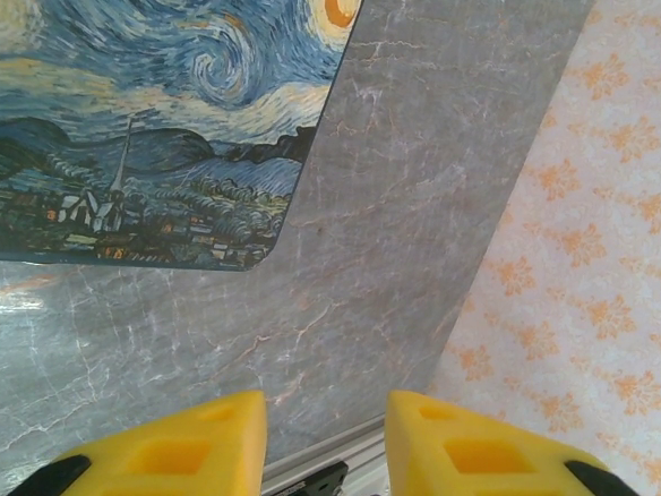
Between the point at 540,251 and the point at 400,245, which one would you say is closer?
the point at 400,245

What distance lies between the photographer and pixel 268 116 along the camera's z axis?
0.159 meters

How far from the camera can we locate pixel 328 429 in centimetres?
47.1

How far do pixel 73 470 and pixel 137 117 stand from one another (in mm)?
96

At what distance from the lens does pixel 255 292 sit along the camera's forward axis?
11.92 inches

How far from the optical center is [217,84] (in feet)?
0.458

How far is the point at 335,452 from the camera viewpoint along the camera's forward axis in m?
0.494

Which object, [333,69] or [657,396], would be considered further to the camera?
[657,396]

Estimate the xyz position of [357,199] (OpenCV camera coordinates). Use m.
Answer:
(0.021, -0.037, 0.346)

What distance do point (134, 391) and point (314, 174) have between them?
0.175 metres

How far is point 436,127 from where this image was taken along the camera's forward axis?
1.275ft

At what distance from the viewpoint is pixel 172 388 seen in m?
0.281

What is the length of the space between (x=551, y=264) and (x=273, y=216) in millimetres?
536

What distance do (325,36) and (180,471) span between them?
14.8cm

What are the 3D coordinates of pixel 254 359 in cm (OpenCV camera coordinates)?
(-5.7, 8.3, 33.0)

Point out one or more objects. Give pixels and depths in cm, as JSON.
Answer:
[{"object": "swirl-patterned box", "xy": [132, 120], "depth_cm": 12.5}]

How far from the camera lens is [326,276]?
0.357 metres

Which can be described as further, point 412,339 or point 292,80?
point 412,339
